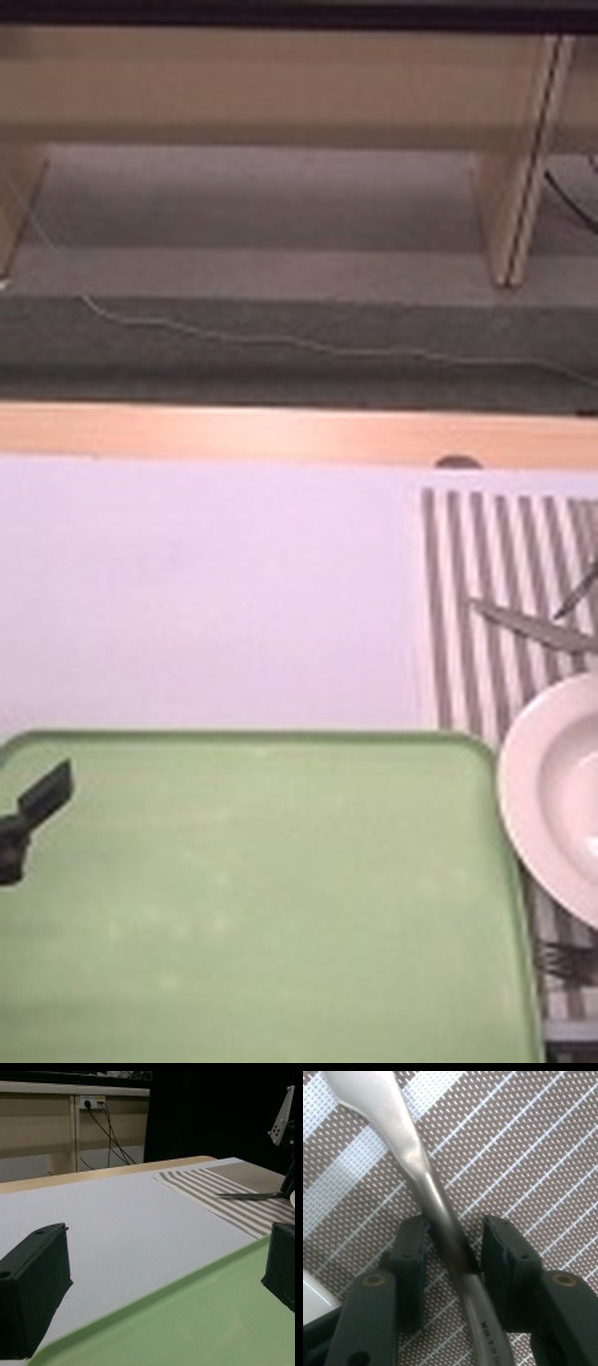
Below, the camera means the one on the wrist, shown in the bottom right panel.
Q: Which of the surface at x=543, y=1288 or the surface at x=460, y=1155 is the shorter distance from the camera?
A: the surface at x=543, y=1288
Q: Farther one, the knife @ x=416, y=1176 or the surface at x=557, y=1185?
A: the surface at x=557, y=1185
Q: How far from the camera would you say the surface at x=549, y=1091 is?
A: 10.5 centimeters
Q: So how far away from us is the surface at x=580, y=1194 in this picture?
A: 12.0 centimeters
